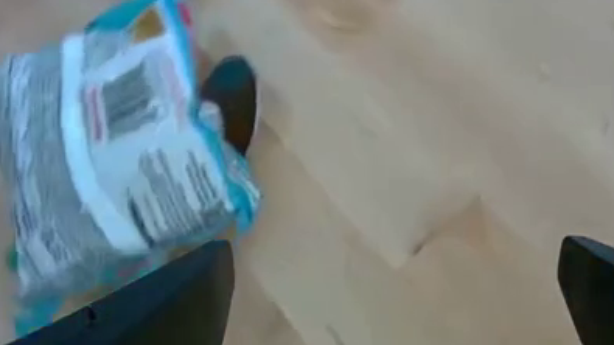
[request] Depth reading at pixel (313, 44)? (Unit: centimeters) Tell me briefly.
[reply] It's roughly 24.2 cm from the lens.
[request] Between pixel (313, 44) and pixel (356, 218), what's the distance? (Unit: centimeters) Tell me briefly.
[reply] Around 8.8 cm.
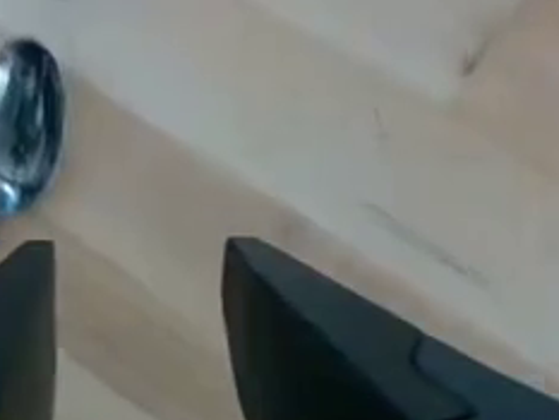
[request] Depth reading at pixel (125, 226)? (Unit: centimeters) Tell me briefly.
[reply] It's roughly 24.1 cm from the lens.
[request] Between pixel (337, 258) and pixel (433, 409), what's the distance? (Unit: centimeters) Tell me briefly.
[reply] Around 16.5 cm.
